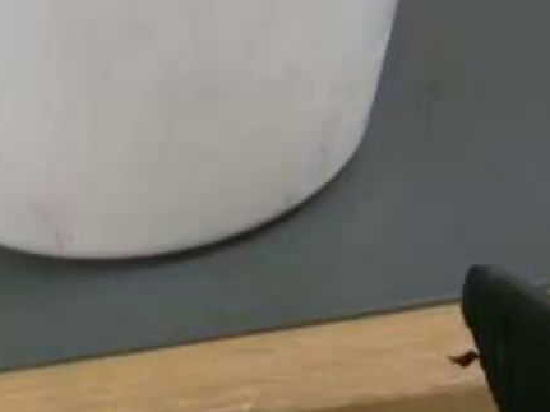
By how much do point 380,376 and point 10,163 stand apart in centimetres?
10.9

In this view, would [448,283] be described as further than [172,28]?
Yes

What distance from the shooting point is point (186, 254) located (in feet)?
0.625

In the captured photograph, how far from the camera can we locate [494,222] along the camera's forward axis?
20.8 centimetres

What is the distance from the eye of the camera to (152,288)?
0.180m

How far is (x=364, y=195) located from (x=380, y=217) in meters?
0.011

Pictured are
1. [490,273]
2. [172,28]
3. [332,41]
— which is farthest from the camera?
[332,41]

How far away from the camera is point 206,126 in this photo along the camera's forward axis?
0.168 meters

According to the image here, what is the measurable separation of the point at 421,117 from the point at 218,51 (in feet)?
0.399

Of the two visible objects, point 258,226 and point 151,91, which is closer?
point 151,91

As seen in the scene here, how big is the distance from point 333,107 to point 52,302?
0.096 metres

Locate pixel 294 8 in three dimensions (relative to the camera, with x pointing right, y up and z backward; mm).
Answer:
(4, 38, -165)

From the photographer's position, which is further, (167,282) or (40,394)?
(167,282)

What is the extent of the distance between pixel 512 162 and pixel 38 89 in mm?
163

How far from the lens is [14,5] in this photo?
0.462 ft

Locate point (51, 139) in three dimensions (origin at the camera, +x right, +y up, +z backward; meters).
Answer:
(-0.059, 0.014, -0.159)

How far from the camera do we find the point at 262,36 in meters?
0.163

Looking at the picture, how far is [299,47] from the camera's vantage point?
17.2cm

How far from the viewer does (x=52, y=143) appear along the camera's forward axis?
160mm

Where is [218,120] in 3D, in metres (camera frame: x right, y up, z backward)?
(-0.016, 0.017, -0.169)

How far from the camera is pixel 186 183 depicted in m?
0.174

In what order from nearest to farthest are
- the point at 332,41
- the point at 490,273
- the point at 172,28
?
the point at 490,273 < the point at 172,28 < the point at 332,41
